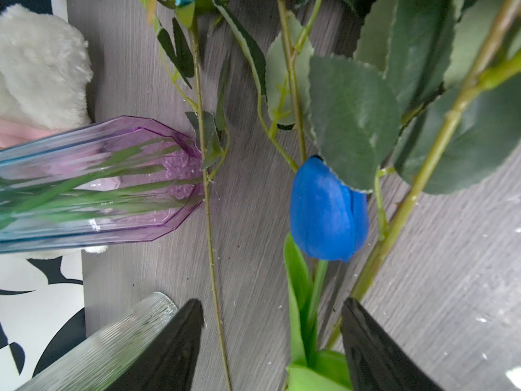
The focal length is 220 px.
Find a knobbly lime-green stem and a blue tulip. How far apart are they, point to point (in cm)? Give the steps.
Knobbly lime-green stem: pixel (195, 52), depth ≈ 16.6 cm
Blue tulip: pixel (328, 208), depth ≈ 8.4 cm
Difference across the image ≈ 13.0 cm
Depth difference = 16.6 − 8.4 = 8.2 cm
Straight-line distance = √(difference across the image² + depth difference²) = √(13.0² + 8.2²) = 15.4 cm
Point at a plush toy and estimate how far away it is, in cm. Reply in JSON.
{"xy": [19, 63], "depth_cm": 19.5}
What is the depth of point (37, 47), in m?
0.191
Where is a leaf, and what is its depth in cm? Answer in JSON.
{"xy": [490, 129], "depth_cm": 6.8}
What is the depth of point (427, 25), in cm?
6.7
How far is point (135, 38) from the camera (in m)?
0.214
